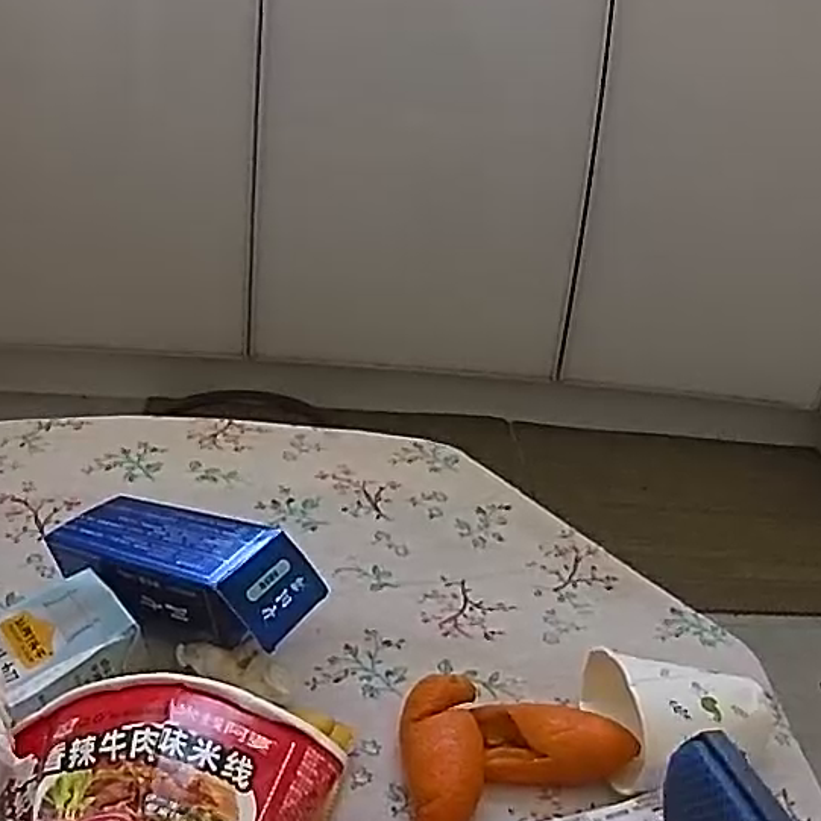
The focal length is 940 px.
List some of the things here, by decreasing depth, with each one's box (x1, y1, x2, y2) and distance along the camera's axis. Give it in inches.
1. dark blue box: [46, 496, 328, 651], 16.6 in
2. white paper cup: [580, 648, 777, 794], 15.2 in

